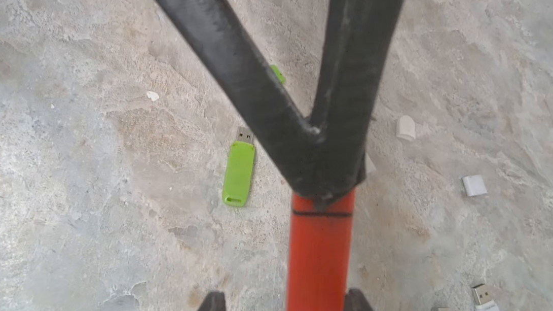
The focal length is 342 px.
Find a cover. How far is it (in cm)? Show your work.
Position in the image: (318, 273)
Edges: (289, 262), (348, 266)
Span in the image = sqrt((348 - 289)^2 + (266 - 262)^2) = 59 px
Real span ≈ 1.7 cm
Depth = focal length * real span / span in the image = 342 * 1.7 / 59 = 9.9 cm
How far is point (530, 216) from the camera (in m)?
0.321
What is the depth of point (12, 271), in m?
0.203
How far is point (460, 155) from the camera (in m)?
0.325
